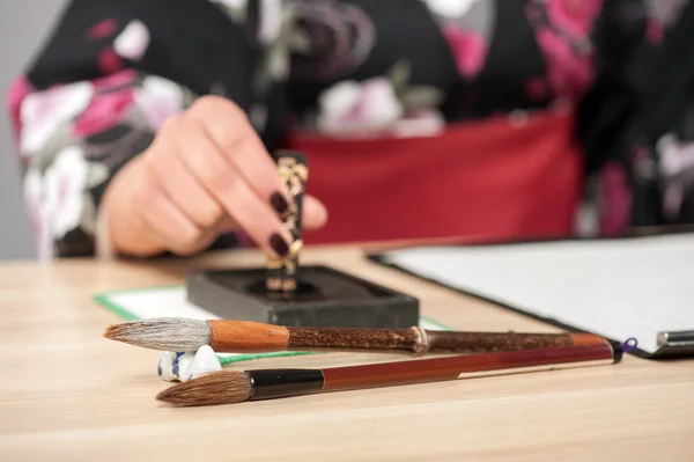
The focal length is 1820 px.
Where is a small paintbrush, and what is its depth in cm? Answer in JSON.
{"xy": [326, 338], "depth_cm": 87.7}
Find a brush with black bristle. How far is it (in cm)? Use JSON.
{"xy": [378, 374], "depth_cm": 85.5}
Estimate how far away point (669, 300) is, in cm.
105.5
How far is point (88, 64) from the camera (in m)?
1.31
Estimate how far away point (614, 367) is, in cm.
91.2
